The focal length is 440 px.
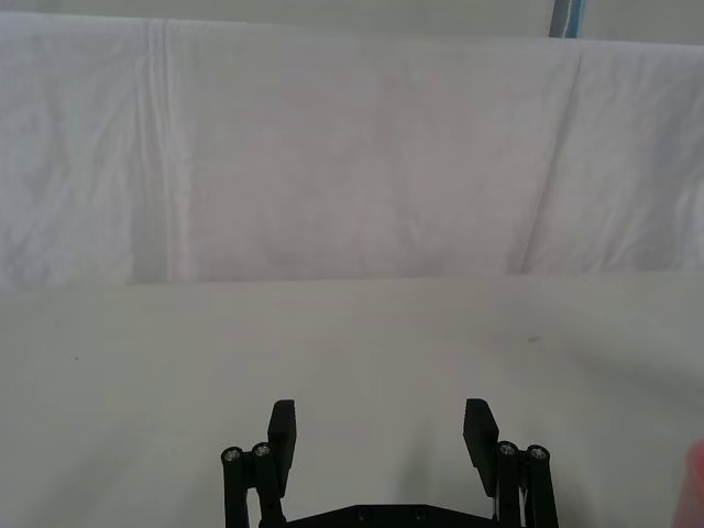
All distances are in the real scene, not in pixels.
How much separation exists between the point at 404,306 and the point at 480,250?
0.188m

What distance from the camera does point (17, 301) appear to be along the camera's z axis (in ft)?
1.646

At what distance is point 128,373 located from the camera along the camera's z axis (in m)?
0.397

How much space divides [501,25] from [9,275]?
28.67 inches

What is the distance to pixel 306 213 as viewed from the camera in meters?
0.579

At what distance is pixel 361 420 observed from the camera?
1.151 ft

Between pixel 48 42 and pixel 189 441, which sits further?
pixel 48 42

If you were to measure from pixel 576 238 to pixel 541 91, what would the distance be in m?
0.228

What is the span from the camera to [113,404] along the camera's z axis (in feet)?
1.189

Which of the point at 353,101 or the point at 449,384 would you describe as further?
the point at 353,101

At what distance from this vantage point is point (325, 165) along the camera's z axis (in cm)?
55.2

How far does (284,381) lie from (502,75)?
432 millimetres

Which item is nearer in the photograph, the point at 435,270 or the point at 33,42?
the point at 33,42

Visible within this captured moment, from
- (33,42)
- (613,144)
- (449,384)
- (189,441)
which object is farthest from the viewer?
(613,144)

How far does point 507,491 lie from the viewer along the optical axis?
0.133 metres

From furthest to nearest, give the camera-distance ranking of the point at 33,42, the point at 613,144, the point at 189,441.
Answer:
the point at 613,144, the point at 33,42, the point at 189,441

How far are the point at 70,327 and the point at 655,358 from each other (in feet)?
1.987

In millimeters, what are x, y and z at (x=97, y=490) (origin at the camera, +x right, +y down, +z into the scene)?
(-175, 153, 292)

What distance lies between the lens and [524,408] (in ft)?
1.203

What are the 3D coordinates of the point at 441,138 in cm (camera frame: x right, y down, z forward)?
(10.9, -16.0, 55.3)

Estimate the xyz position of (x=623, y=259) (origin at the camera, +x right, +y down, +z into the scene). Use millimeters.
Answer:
(416, -8, 675)

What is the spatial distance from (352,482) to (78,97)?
0.491 meters

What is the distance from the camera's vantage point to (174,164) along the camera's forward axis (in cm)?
52.9
